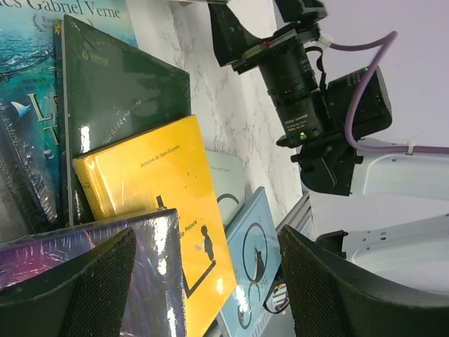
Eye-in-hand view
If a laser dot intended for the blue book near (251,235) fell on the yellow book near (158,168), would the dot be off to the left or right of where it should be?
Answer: left
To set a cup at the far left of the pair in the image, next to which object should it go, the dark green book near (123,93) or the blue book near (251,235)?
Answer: the dark green book
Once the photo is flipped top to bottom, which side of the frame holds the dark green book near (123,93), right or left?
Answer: left
